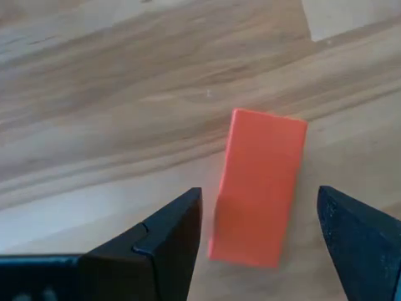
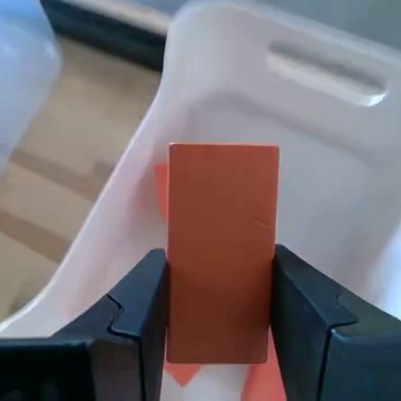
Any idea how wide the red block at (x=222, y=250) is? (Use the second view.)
Roughly 2.7cm

